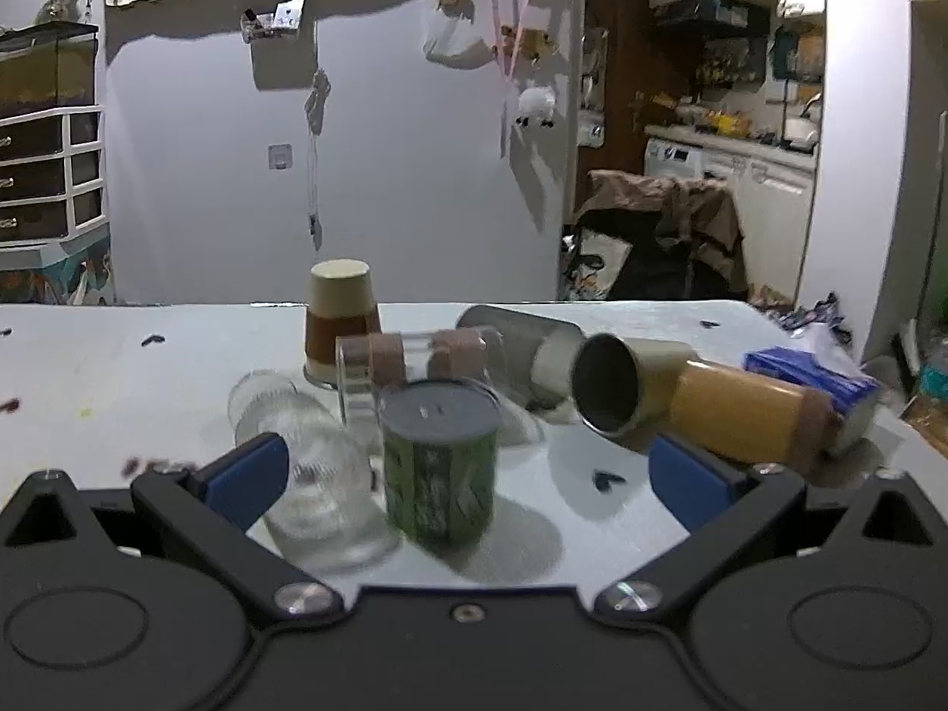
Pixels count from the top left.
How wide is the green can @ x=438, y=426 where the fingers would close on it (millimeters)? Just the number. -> 65
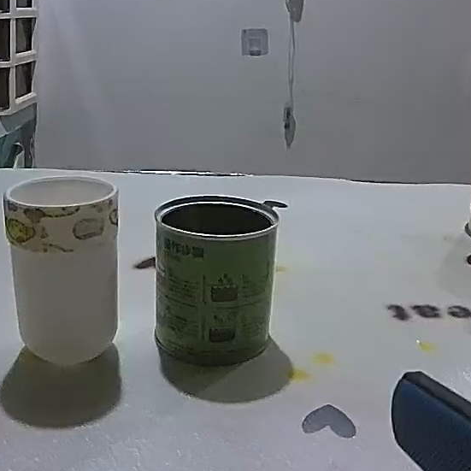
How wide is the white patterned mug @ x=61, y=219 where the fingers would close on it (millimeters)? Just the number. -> 60
